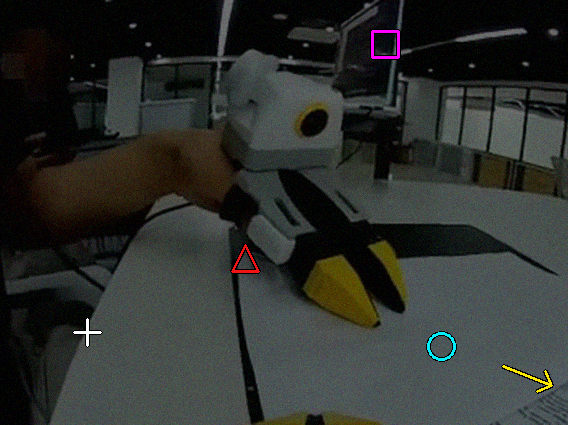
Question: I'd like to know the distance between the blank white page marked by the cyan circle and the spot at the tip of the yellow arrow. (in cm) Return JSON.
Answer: {"value_cm": 7.0}

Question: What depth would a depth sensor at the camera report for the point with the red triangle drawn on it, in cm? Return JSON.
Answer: {"value_cm": 26.8}

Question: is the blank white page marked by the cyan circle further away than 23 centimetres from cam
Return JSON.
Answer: {"value": false}

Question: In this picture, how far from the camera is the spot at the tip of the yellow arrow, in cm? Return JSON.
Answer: {"value_cm": 11.9}

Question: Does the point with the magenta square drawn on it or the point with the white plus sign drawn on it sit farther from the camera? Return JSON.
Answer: {"value": "point with the magenta square drawn on it"}

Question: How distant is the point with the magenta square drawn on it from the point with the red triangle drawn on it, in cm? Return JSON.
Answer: {"value_cm": 48.6}

